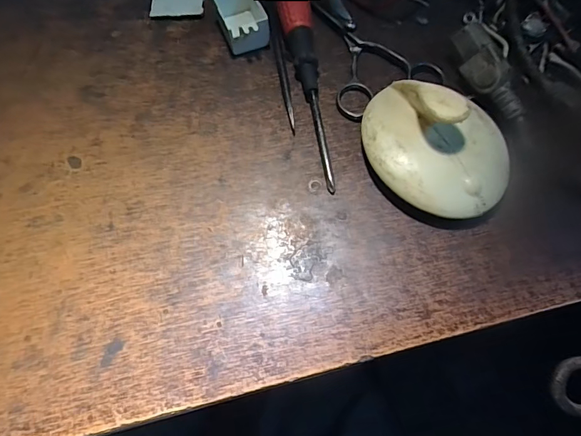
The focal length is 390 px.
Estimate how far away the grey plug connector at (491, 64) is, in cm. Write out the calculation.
Endpoints: (457, 31), (521, 117)
Physical span ≈ 6.6 cm
Apparent span = sqrt((521 - 457)^2 + (117 - 31)^2) = 107 px
Depth = focal length * physical span / apparent span = 390 * 6.6 / 107 = 24.1 cm
